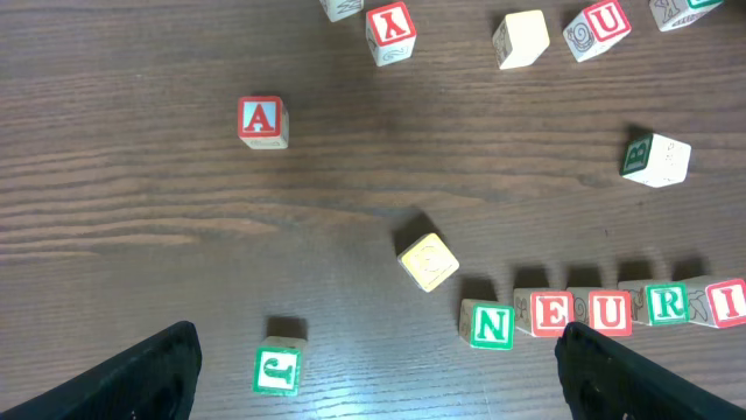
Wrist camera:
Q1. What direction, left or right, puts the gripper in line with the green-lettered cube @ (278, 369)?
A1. left

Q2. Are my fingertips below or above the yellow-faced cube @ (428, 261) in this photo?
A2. below

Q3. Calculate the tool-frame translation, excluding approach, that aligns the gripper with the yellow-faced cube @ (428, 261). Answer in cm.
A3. right: 3.6 centimetres, then down: 7.4 centimetres

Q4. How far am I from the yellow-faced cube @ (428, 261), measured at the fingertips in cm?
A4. 16.9 centimetres

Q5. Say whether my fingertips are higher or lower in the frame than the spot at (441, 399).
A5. higher

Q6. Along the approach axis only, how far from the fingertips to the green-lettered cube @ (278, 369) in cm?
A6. 10.5 centimetres

